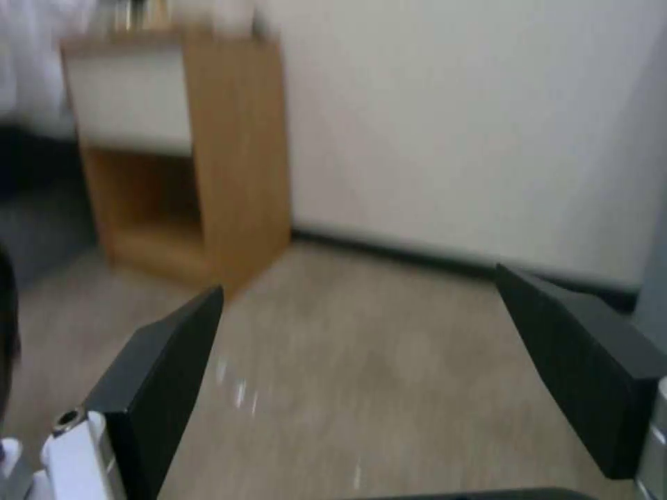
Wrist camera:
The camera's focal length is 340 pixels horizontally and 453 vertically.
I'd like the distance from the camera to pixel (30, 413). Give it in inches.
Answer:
21.8 inches
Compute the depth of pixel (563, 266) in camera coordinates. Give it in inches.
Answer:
29.2 inches
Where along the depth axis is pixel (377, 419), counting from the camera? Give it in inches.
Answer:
21.1 inches
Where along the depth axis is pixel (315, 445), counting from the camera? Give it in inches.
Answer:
19.7 inches
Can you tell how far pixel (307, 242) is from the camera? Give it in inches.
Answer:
40.4 inches
